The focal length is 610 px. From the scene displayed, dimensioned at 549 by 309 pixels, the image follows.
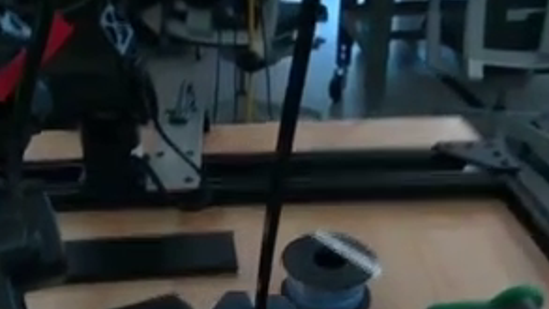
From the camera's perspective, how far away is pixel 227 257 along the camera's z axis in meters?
0.493

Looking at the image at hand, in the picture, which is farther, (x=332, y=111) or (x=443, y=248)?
(x=332, y=111)

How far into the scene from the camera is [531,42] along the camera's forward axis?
2.205 metres

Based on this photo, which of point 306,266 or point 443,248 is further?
point 443,248

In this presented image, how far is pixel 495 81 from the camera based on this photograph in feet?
8.154

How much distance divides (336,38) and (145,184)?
8.559ft

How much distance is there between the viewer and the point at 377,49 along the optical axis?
9.093 feet

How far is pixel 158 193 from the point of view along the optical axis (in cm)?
56.2

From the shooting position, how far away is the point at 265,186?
0.579m

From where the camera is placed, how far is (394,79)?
10.014 ft

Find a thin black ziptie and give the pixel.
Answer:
(295,85)

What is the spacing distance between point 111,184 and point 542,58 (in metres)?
1.970

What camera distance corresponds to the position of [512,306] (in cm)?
39.5

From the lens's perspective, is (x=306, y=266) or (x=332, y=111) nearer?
(x=306, y=266)

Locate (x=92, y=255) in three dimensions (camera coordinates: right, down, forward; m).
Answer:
(-0.153, 0.085, 0.493)

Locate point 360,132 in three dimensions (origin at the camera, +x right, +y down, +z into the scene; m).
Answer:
(0.095, -0.024, 0.719)

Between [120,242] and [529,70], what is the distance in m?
2.023

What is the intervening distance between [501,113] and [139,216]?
245.6 centimetres
